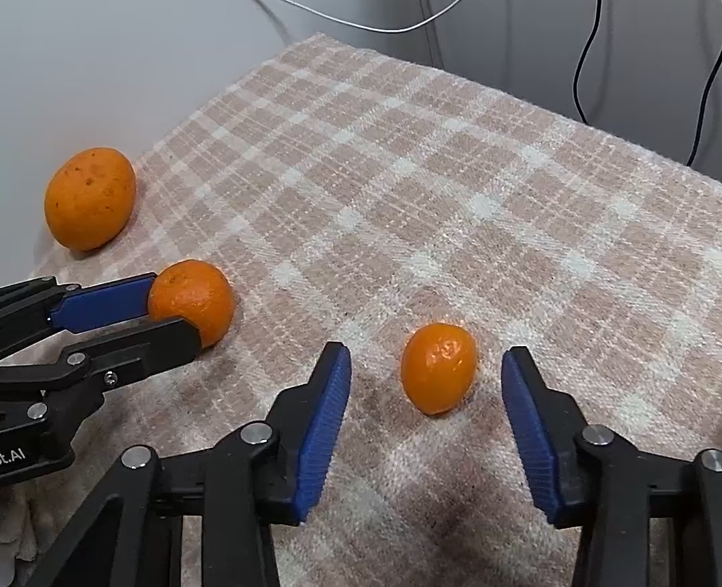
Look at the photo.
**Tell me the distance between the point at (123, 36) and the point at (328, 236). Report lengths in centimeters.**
Approx. 24.3 cm.

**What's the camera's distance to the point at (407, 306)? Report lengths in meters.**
Approx. 0.154 m.

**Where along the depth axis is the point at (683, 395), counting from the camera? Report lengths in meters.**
Approx. 0.103 m.

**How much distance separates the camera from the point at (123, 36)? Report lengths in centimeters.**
Approx. 23.1 cm.

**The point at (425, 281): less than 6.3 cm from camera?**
No.

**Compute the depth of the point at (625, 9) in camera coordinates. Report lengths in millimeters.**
Approx. 227 mm.

